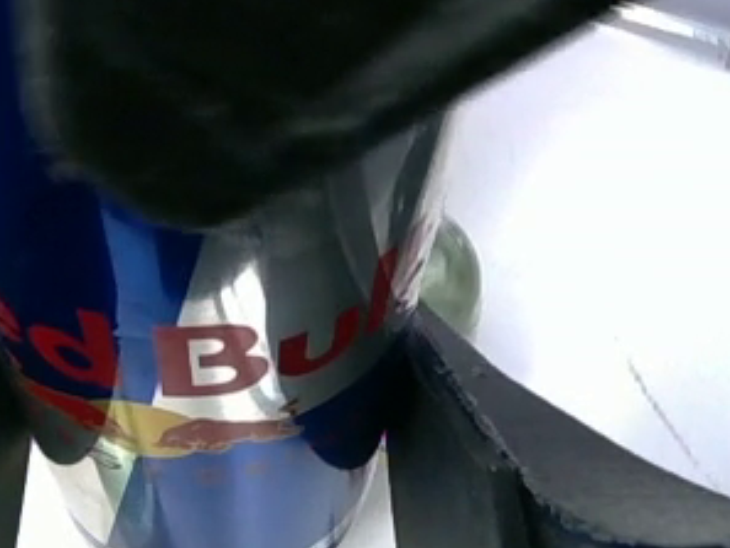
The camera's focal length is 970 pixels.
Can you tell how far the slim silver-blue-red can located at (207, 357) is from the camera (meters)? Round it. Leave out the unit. 0.09
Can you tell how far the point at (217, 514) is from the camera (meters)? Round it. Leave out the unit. 0.12
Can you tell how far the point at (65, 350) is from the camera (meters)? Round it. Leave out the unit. 0.10
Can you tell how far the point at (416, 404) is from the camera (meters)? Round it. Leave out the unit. 0.12
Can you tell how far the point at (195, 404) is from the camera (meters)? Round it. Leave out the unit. 0.10
